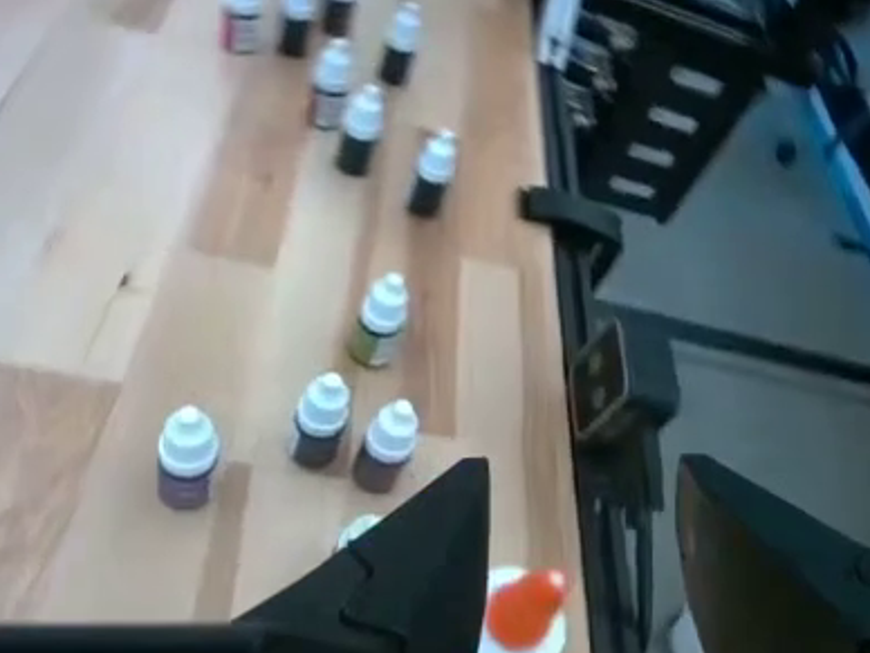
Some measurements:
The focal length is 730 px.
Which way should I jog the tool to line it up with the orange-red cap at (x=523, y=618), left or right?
Left.
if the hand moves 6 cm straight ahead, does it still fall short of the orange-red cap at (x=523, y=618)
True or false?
False.
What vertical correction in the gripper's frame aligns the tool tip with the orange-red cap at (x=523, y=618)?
Down: 5.2 cm.
